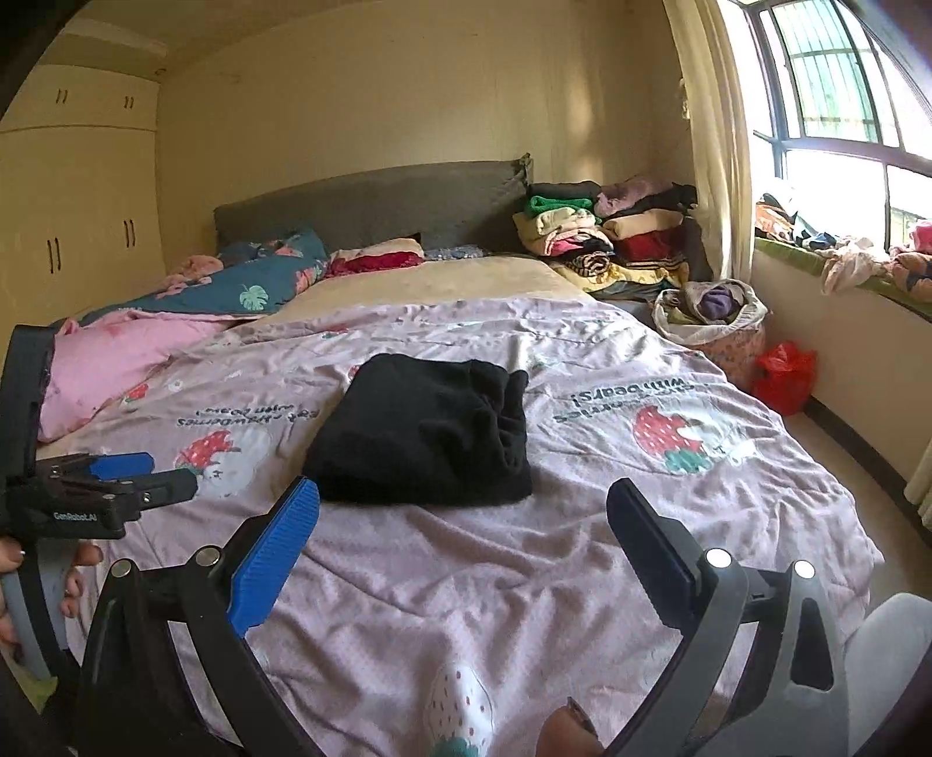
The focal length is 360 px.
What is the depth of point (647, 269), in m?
1.581
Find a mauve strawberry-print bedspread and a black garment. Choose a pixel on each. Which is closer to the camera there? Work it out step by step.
Mauve strawberry-print bedspread: pixel (466, 583), depth ≈ 22.1 cm
Black garment: pixel (429, 434), depth ≈ 30.7 cm
Depths: 22.1 < 30.7
Closer: mauve strawberry-print bedspread
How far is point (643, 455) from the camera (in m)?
0.328
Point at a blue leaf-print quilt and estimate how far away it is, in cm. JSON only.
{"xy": [262, 286], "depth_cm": 111.0}
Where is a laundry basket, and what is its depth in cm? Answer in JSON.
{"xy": [714, 318], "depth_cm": 121.2}
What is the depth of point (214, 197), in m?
1.935
